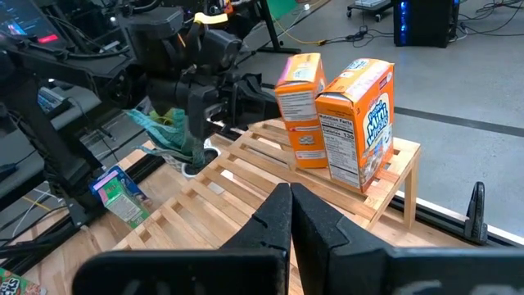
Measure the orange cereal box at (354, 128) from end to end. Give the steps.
Actual size: about 13.6 cm
Opposite edges: (354, 61), (354, 189)
Size in pixels = 189 - 61 = 128 px
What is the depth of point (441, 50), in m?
2.278
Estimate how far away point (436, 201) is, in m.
1.278
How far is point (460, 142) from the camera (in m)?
1.493
